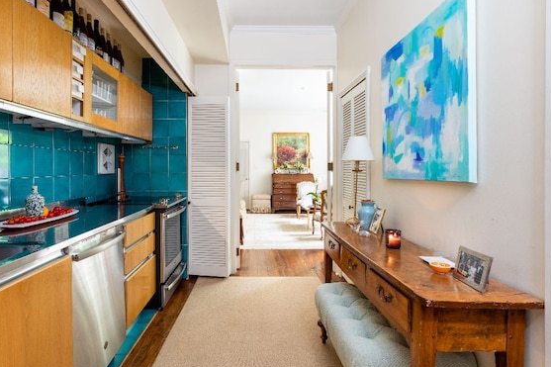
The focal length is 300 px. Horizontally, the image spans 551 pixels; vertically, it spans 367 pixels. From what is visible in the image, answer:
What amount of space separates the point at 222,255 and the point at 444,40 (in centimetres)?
277

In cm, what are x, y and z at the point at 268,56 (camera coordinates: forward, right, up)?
(343, -8, 144)

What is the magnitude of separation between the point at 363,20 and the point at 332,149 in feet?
4.52

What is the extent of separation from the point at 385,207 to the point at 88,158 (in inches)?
97.7

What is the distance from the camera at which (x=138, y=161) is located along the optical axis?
3.23 meters

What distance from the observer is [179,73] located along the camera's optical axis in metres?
2.61

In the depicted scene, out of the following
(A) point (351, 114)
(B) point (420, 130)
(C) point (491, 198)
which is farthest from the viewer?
(A) point (351, 114)

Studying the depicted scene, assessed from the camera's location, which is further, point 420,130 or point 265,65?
point 265,65

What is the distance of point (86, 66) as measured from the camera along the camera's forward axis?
1.81 meters

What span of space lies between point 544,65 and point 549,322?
0.84 metres

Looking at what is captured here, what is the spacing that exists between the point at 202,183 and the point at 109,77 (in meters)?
1.48

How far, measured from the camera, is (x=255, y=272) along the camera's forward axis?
11.8 feet

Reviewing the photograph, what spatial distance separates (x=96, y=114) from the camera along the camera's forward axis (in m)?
1.96

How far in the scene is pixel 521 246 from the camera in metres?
1.15

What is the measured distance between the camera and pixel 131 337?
2180 millimetres

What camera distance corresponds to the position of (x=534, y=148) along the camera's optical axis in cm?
109

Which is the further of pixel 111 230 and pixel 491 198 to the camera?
pixel 111 230

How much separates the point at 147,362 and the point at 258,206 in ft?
20.8

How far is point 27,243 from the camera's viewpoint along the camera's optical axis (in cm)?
123

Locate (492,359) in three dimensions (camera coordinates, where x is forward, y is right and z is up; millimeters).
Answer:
(1270, 863, -702)

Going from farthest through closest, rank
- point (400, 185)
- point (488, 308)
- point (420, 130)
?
point (400, 185) > point (420, 130) > point (488, 308)

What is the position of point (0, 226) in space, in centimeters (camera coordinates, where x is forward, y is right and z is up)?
(146, -136, -21)
